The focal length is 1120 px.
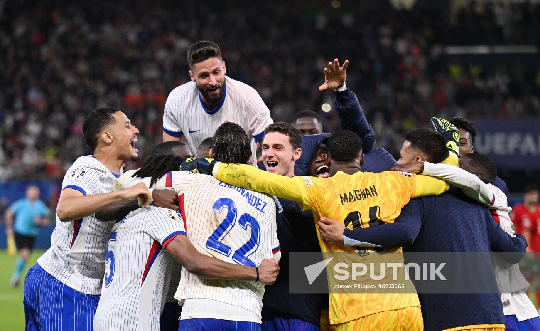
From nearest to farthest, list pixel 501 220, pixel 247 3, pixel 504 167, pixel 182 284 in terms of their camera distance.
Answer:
pixel 182 284 → pixel 501 220 → pixel 504 167 → pixel 247 3

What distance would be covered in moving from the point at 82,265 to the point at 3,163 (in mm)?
30083

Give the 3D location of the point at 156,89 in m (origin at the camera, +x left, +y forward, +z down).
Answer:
(4.49, 44.62, -3.00)

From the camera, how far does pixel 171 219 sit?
7.70m

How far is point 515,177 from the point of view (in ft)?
127

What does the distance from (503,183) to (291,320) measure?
351 centimetres

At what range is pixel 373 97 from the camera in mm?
46500

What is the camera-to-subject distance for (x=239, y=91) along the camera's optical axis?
11.8 metres

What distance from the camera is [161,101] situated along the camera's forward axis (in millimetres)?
43906

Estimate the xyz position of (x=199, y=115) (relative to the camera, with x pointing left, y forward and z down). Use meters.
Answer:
(0.75, 11.90, -0.53)

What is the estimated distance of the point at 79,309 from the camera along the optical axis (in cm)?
852

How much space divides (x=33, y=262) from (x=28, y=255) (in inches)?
196

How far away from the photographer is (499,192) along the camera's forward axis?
9.97m

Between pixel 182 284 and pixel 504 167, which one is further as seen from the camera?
pixel 504 167

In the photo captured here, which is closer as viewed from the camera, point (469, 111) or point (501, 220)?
point (501, 220)

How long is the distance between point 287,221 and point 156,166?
1260mm

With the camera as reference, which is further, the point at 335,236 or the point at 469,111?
the point at 469,111

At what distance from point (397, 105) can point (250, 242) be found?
3785 centimetres

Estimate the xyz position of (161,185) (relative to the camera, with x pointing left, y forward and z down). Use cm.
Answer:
(79, 814, 15)

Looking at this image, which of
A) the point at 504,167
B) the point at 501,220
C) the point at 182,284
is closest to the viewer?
the point at 182,284

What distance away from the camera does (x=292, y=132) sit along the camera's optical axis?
962cm

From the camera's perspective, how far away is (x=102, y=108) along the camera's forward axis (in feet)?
31.5

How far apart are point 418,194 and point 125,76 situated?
38486 millimetres
